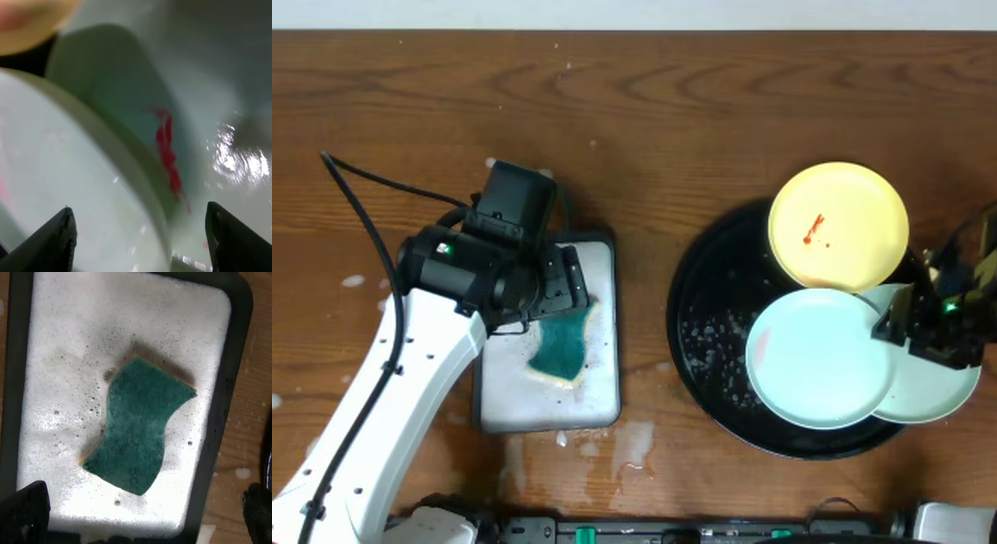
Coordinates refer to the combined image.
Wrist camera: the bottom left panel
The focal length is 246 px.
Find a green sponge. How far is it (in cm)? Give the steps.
Pixel: (138, 423)
Edges: (108, 481), (162, 371)
Size in the image = sqrt((162 - 108)**2 + (481 - 371)**2) = 123 px
Physical size ~ 11.4 cm
Distance = focal length * physical size / size in the image = 246 * 11.4 / 123 = 22.8 cm
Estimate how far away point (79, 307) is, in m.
0.21
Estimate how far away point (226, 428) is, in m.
0.26
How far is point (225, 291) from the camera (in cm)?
22.1
